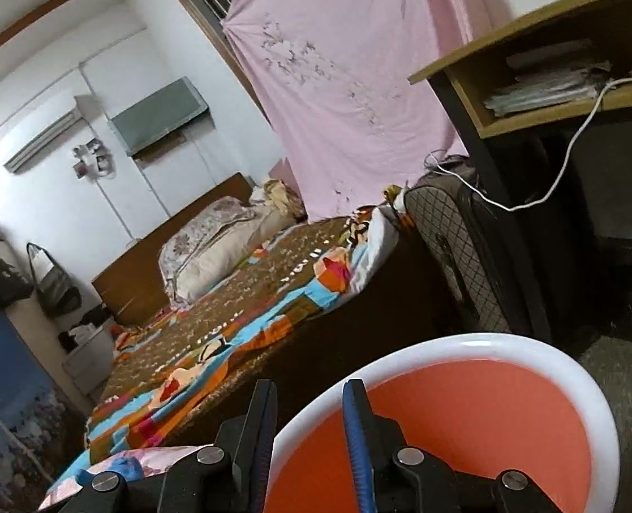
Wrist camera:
Query: distance camera pixel [9, 314]
Result: 1477 mm
Query: distance camera pixel [383, 485]
Result: 65 mm
Query: distance camera pixel [517, 54]
Result: 479 mm
Query: distance camera pixel [171, 249]
Result: 2200 mm
